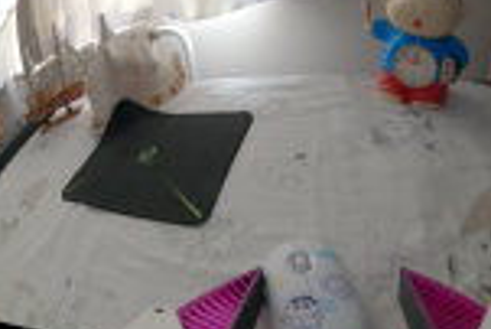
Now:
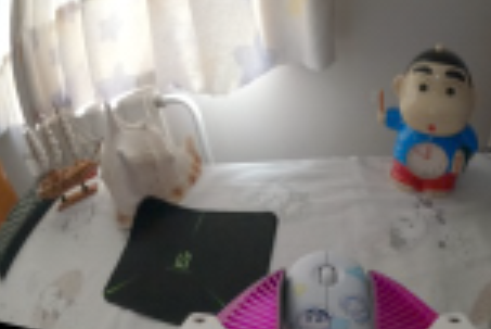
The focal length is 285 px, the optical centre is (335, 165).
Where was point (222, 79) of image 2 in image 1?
[215, 1]
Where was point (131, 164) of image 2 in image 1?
[114, 63]
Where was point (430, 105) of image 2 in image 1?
[416, 3]
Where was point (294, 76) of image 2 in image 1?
[287, 8]
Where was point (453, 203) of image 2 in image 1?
[443, 116]
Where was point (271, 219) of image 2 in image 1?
[246, 117]
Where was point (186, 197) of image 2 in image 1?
[164, 105]
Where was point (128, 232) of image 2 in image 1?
[100, 137]
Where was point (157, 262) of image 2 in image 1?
[121, 158]
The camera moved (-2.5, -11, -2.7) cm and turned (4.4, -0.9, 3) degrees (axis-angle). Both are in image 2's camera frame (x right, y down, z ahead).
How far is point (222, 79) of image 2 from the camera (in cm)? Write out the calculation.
Same point in image 1: (215, 1)
Lens distortion: too large to triangulate
Depth by eye ≈ 53.1 cm
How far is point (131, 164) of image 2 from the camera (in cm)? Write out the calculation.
Same point in image 1: (114, 63)
Lens distortion: too large to triangulate
Depth by eye ≈ 35.2 cm
